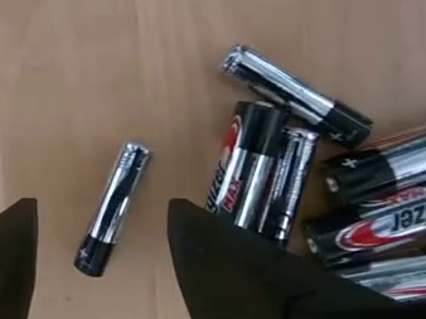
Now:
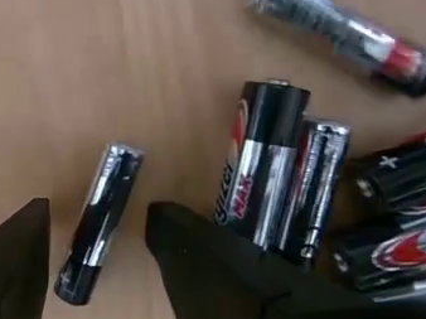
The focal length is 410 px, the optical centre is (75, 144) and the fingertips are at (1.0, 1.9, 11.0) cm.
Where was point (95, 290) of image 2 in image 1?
[108, 264]
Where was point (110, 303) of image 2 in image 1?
[120, 276]
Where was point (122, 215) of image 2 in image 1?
[133, 200]
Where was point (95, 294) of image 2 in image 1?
[108, 268]
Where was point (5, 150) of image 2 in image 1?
[41, 145]
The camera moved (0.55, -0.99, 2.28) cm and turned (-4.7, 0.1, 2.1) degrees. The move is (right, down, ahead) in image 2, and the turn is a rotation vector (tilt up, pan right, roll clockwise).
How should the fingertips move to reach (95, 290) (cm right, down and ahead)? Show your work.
Match in image 1: (108, 264)
Lens distortion: small
Corrected for the turn = (108, 264) rotated by (4.7, -0.1, -2.1) degrees = (110, 227)
Parallax in y = 227 - 290 = -63 px
Pixels from centre = 227 - 144 = 83 px
Depth = (focal length * move down - pixels from centre * move ahead) / parallax = (410 * (-0.99) - 83 * 2.28) / (-63) = (-405.9 - 189.24) / (-63) = -595.14 / (-63) = 9.4 cm
Right of the camera = (x - centre x) * depth / focal length = (95 - 75) * 9.4 / 410 = 0.5 cm
Down from the camera = (y - centre y) * depth / focal length = (290 - 144) * 9.4 / 410 = 3.3 cm
From the fingertips = (right, down, depth) - fingertips = (0.5, 3.3, 9.4) - (1.0, 1.9, 11.0) = (-0.5, 1.4, -1.6) cm
Would closing now pinch that exact spot? yes
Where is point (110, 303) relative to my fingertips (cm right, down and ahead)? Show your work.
Match in image 1: (120, 276)
Lens distortion: small
Corrected for the turn = (120, 276) rotated by (4.7, -0.1, -2.1) degrees = (122, 238)
Parallax in y = 238 - 303 = -65 px
Pixels from centre = 238 - 144 = 94 px
Depth = (focal length * move down - pixels from centre * move ahead) / parallax = (410 * (-0.99) - 94 * 2.28) / (-65) = (-405.9 - 214.32) / (-65) = -620.22 / (-65) = 9.5 cm
Right of the camera = (x - centre x) * depth / focal length = (110 - 75) * 9.5 / 410 = 0.8 cm
Down from the camera = (y - centre y) * depth / focal length = (303 - 144) * 9.5 / 410 = 3.7 cm
From the fingertips = (right, down, depth) - fingertips = (0.8, 3.7, 9.5) - (1.0, 1.9, 11.0) = (-0.2, 1.8, -1.5) cm
Would closing now pinch that exact spot? maybe
